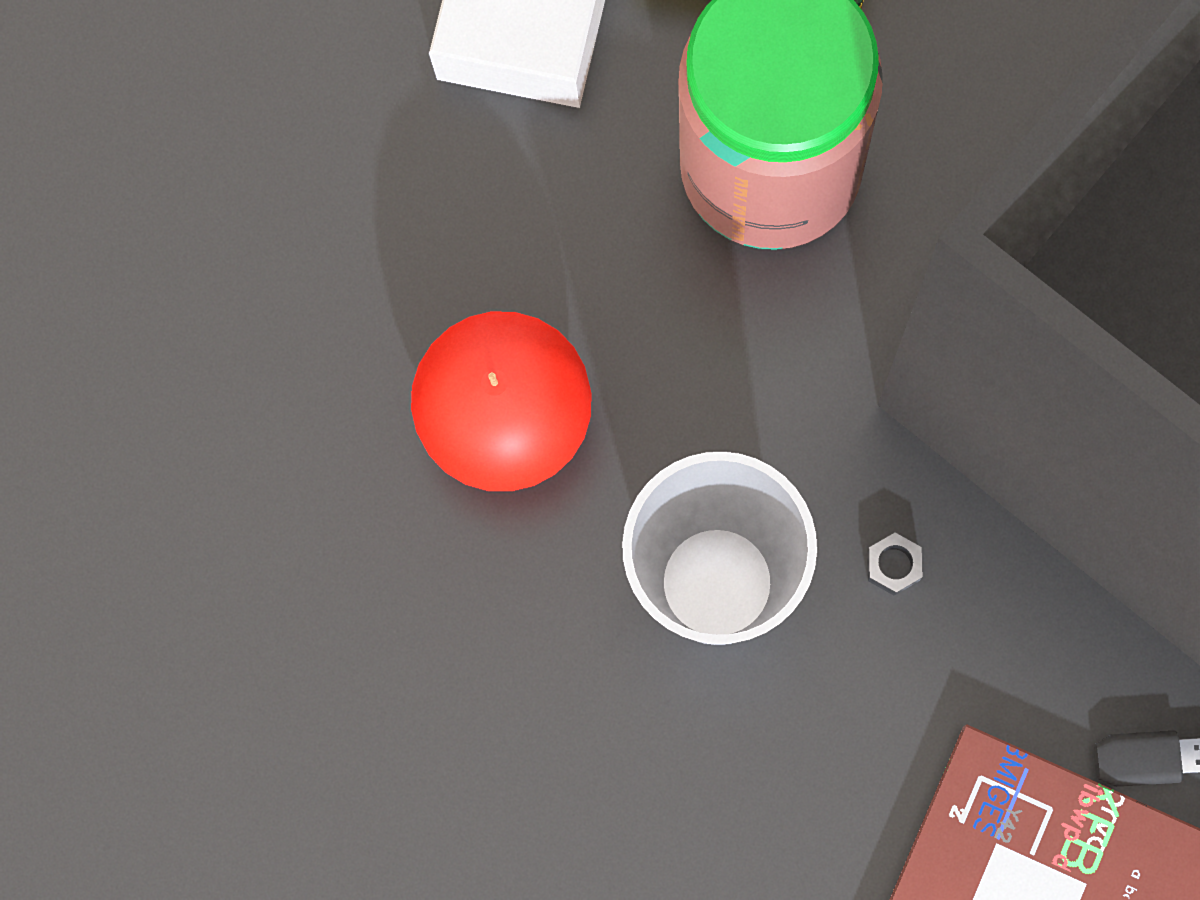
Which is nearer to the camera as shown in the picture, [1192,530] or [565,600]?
[1192,530]

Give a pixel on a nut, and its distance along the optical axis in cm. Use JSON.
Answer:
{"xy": [901, 546], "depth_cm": 84.2}

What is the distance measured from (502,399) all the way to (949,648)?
0.627 ft

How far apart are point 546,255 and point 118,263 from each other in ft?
0.55

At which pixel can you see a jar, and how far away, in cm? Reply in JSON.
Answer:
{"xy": [777, 116], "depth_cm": 76.6}

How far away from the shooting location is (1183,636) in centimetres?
82.0

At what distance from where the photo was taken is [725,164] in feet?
2.58

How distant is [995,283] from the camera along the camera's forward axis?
643 mm

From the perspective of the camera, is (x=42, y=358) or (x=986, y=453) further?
(x=42, y=358)

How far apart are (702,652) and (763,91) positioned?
0.695ft

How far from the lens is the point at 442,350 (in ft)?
2.69

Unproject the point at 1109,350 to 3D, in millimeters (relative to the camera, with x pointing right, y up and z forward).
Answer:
(143, 28, 638)

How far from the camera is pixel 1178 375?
856 mm

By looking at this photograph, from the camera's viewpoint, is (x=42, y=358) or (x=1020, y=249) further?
(x=42, y=358)

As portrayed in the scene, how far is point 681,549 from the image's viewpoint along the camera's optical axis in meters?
0.85

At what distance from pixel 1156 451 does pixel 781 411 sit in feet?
0.72

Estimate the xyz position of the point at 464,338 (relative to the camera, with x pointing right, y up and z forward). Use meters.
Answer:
(-0.049, 0.040, 0.816)

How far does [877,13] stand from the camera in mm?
892

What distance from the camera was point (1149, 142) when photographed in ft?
2.87
